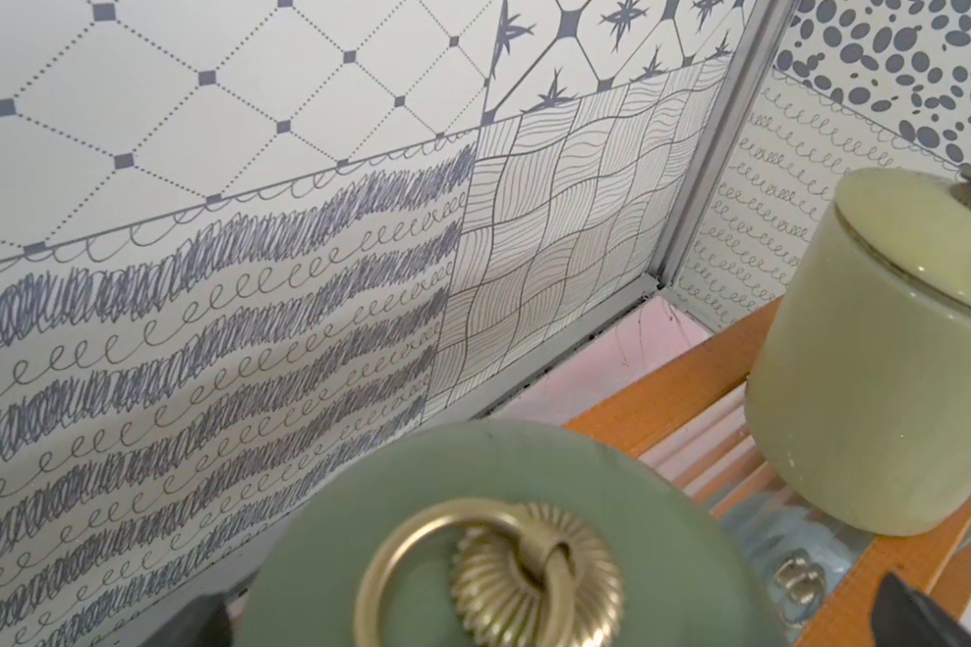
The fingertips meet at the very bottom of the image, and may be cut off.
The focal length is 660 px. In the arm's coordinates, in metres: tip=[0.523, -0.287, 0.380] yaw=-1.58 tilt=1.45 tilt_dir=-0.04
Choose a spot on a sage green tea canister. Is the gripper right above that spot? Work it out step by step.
Sage green tea canister: at (940, 317)
Spot straight below the gripper: (558, 632)
Gap right in the image ~ 0.100 m
Gap up in the image ~ 0.084 m
Image right, in the arm's axes = (cos(yaw), sin(yaw)) = (cos(-1.58), sin(-1.58)) = (-0.009, -1.000)
Image up, in the arm's axes = (-sin(yaw), cos(yaw)) = (1.000, -0.009)
Move = gap right * image right + gap up * image up = 0.100 * (-0.009, -1.000) + 0.084 * (1.000, -0.009) = (0.083, -0.101) m
Target = tip + move = (0.523, -0.287) + (0.083, -0.101) = (0.606, -0.388) m
Distance to move = sqrt(0.083**2 + (-0.101)**2) = 0.131 m
Lined up (within 0.02 m)? 0.131 >= 0.02, so no
